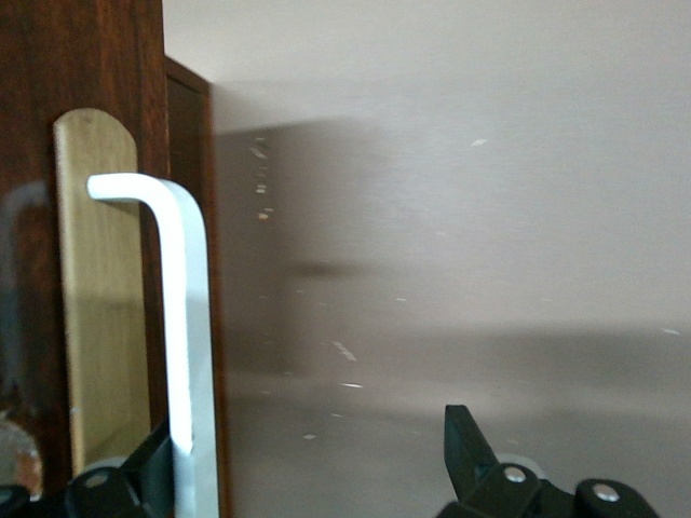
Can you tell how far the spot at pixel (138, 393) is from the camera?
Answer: ~144 millimeters.
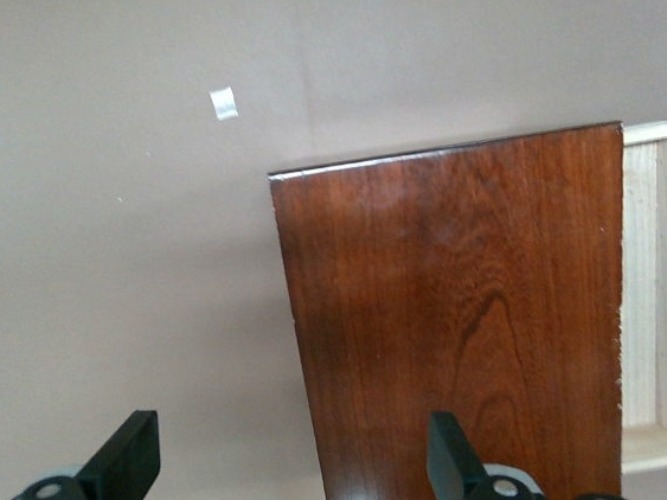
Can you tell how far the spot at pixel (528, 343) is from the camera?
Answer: ~363 millimeters.
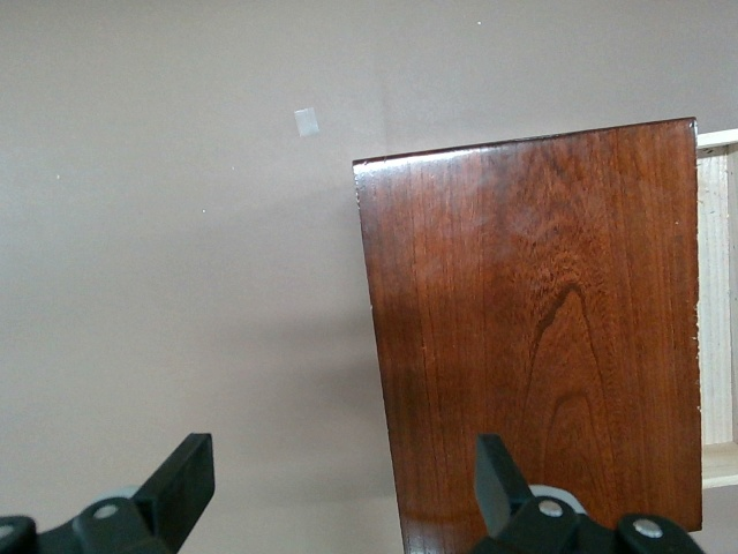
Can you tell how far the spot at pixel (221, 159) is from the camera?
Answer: ~541 millimeters.
